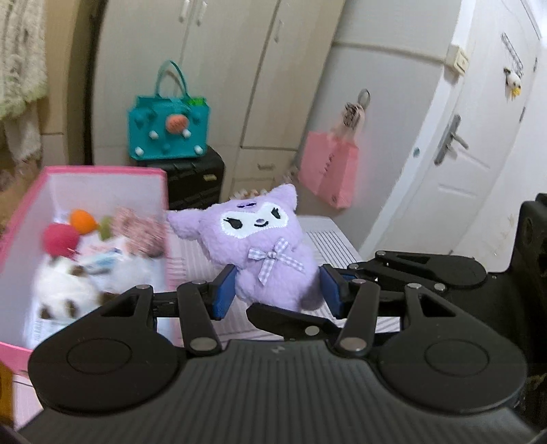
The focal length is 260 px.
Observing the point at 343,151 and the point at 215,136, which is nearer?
the point at 343,151

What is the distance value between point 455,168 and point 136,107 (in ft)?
4.255

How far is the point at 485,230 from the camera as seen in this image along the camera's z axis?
1236mm

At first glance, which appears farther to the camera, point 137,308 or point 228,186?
point 228,186

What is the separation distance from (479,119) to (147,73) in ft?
4.603

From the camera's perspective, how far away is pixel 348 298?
0.104 m

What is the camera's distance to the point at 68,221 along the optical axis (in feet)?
1.062

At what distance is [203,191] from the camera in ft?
3.270

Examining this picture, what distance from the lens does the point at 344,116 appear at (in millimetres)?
1013

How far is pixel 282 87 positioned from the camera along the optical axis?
112.2cm

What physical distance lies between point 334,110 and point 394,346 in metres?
1.223

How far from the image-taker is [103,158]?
2.934 feet

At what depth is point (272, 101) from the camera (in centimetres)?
114.6

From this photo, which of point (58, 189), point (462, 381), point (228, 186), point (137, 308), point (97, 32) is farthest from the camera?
point (228, 186)

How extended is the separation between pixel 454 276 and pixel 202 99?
3.277 feet

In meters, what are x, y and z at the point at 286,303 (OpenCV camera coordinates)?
(0.006, 0.058, 0.151)

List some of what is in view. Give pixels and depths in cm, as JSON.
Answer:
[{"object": "black case", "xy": [198, 178], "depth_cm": 94.7}, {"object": "open pink box", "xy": [103, 170], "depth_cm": 31.5}, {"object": "white door", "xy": [461, 153], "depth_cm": 87.8}, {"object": "pink paper bag", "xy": [329, 168], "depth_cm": 106.8}, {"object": "red ball", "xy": [60, 239], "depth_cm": 26.6}, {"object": "purple plush", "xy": [263, 249], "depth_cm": 17.2}]

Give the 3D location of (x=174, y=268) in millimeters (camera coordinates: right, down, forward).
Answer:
(-150, 86, 352)
